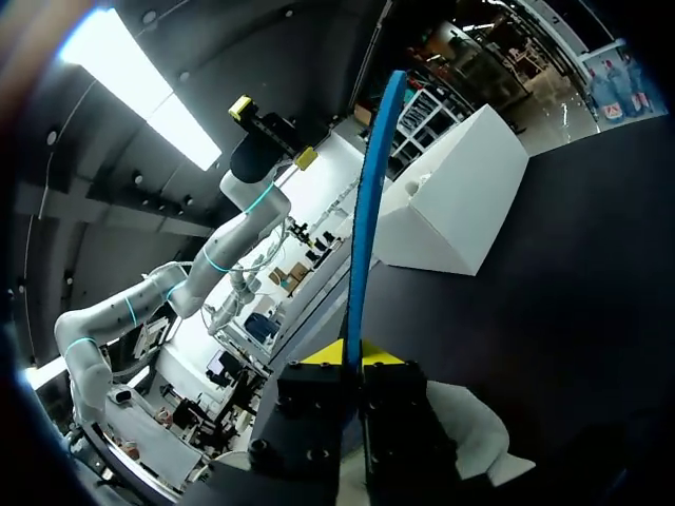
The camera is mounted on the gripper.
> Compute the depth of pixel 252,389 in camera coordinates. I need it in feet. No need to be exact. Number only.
12
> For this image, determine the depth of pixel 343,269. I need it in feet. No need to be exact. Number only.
4
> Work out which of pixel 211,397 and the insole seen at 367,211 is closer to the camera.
insole seen at 367,211
